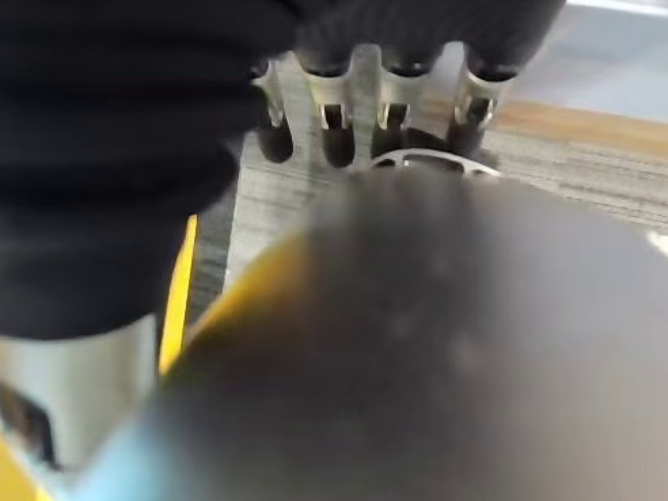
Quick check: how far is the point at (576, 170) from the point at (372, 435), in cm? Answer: 59 cm.
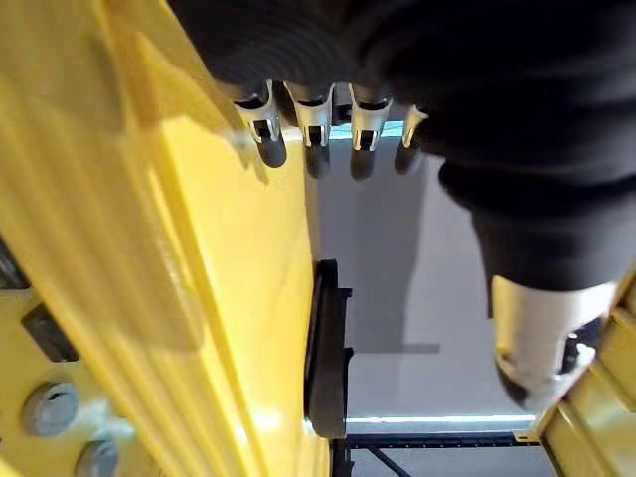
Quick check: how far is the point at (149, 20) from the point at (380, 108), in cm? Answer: 8 cm.
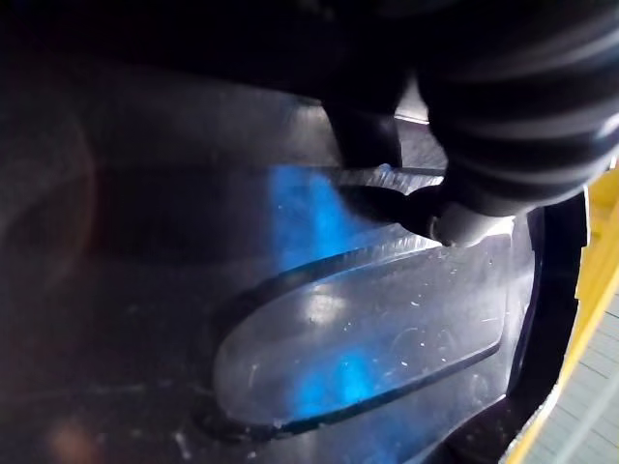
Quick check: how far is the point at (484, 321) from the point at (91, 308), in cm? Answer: 18 cm.
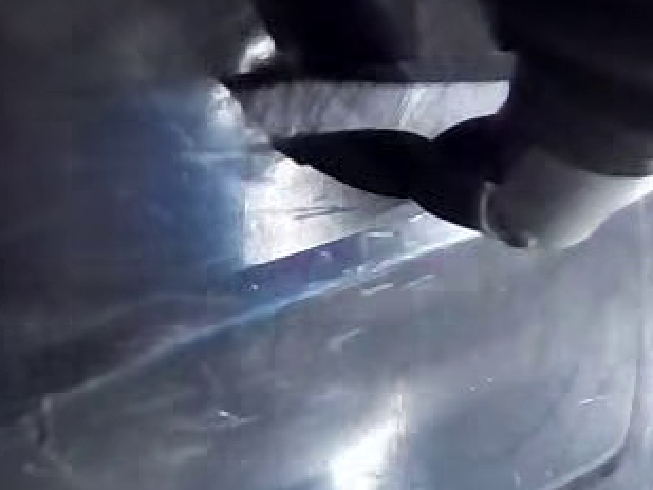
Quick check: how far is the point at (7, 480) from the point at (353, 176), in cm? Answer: 7 cm.
